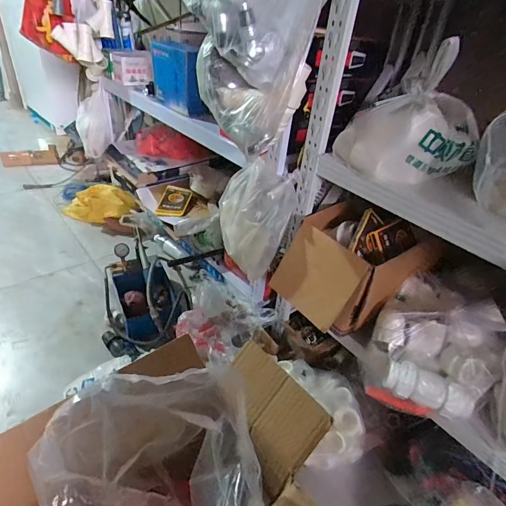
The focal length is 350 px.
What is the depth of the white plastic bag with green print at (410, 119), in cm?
69.9
